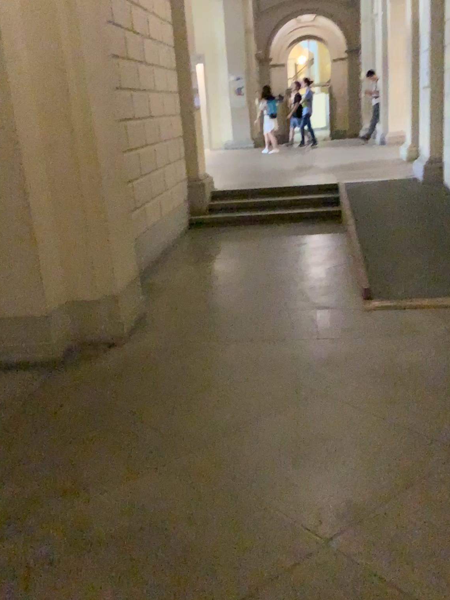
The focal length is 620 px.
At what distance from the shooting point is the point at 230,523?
2369 mm

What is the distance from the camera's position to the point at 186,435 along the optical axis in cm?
303

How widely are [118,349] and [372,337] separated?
165 centimetres

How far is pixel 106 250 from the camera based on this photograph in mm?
4182

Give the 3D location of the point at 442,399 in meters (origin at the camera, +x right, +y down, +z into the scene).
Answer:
(1.09, 0.50, 3.14)

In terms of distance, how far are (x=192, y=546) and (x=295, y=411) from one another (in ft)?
3.50

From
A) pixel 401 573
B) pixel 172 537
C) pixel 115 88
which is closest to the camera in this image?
pixel 401 573

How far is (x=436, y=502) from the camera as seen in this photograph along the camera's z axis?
93.5 inches

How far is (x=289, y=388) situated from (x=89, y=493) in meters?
1.26

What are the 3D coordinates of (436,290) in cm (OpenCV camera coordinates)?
(160, -7, 471)

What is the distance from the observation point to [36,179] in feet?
12.2

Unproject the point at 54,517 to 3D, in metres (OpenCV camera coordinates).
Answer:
(-0.67, 0.85, 2.47)

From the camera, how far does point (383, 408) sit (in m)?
3.10

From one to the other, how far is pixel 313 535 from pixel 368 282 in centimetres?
295

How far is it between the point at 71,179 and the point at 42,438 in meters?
1.69

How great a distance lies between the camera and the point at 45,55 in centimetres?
367

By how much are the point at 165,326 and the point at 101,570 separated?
246cm

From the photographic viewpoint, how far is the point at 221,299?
4.98 metres

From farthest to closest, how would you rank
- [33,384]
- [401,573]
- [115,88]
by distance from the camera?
[115,88] → [33,384] → [401,573]

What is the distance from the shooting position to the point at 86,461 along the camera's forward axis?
2857 mm

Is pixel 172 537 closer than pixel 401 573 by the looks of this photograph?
No

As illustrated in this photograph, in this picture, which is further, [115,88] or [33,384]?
[115,88]
